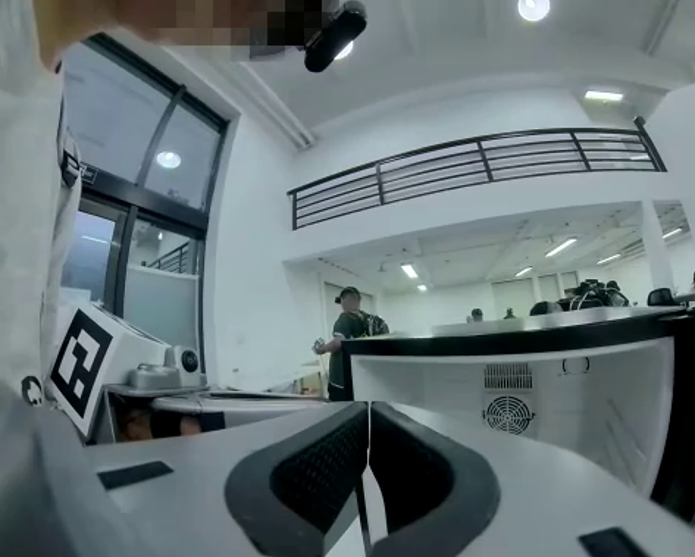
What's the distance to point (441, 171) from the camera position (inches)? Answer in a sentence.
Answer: The z-distance from the camera to point (441, 171) is 111.2 inches.
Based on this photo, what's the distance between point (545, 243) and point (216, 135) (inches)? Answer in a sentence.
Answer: Measured point to point, point (545, 243) and point (216, 135) are 230.5 inches apart.
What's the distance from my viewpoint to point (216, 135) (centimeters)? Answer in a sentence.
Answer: Point (216, 135) has a depth from the camera of 303.2 centimeters.
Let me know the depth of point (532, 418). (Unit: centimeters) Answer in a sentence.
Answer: In this image, the depth of point (532, 418) is roughly 27.1 centimeters.
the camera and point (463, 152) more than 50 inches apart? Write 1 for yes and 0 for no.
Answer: 1
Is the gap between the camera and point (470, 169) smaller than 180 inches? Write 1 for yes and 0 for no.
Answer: 1
